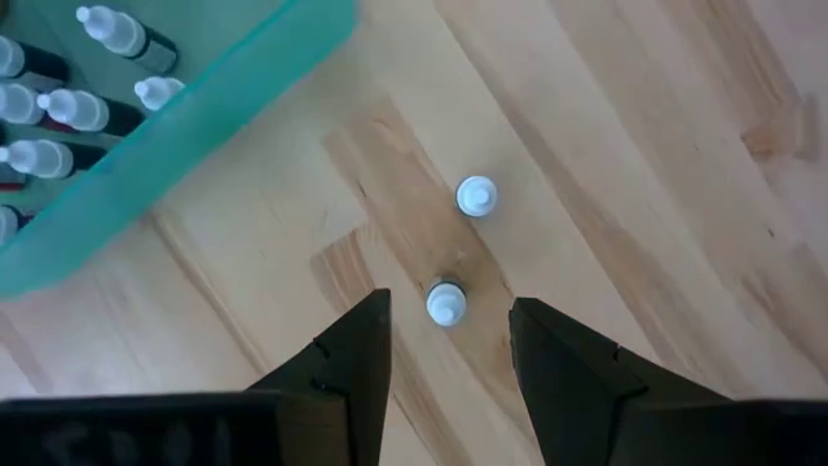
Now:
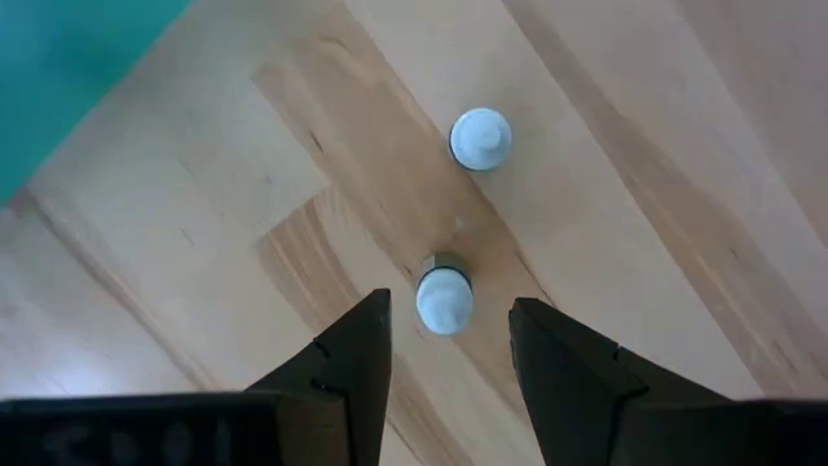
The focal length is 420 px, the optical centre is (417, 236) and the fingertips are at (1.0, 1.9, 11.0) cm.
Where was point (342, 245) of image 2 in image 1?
[373, 263]
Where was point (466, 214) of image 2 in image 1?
[465, 247]
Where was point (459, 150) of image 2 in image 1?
[462, 202]
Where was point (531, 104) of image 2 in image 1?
[512, 173]
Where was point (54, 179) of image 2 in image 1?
[171, 203]
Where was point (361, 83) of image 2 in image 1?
[397, 152]
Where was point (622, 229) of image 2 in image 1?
[577, 264]
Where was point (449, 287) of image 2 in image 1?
[451, 294]
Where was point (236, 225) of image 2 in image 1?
[297, 245]
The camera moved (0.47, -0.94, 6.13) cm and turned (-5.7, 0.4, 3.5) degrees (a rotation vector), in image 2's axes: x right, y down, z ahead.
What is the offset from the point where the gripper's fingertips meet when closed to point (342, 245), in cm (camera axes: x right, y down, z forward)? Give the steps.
Match in image 1: (373, 263)
Lens distortion: small
With the camera's turn undone = (373, 263) rotated by (5.7, -0.4, -3.5) degrees = (371, 224)
Shift in x = 371 - 342 = 29 px
Pixels from centre = 371 - 417 = -46 px
Depth = (focal length * move right - pixels from centre * move ahead) / shift = (420 * 0.47 - (-46) * 6.13) / 29 = (197.4 - (-281.98)) / 29 = 479.38 / 29 = 16.5 cm
Right of the camera = (x - centre x) * depth / focal length = (342 - 417) * 16.5 / 420 = -2.9 cm
Down from the camera = (y - centre y) * depth / focal length = (245 - 236) * 16.5 / 420 = 0.4 cm
From the fingertips = (right, down, depth) - fingertips = (-2.9, 0.4, 16.5) - (1.0, 1.9, 11.0) = (-3.9, -1.5, 5.5) cm
Between the fingers? no
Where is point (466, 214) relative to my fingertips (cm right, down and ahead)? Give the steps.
Match in image 1: (465, 247)
Lens distortion: small
With the camera's turn undone = (465, 247) rotated by (5.7, -0.4, -3.5) degrees = (461, 202)
Shift in y = 202 - 214 = -12 px
Pixels from centre = 202 - 236 = -34 px
Depth = (focal length * move down - pixels from centre * move ahead) / shift = (420 * (-0.94) - (-34) * 6.13) / (-12) = (-394.8 - (-208.42)) / (-12) = -186.38 / (-12) = 15.5 cm
Right of the camera = (x - centre x) * depth / focal length = (466 - 417) * 15.5 / 420 = 1.8 cm
Down from the camera = (y - centre y) * depth / focal length = (214 - 236) * 15.5 / 420 = -0.8 cm
From the fingertips = (right, down, depth) - fingertips = (1.8, -0.8, 15.5) - (1.0, 1.9, 11.0) = (0.8, -2.7, 4.5) cm
Between the fingers? no
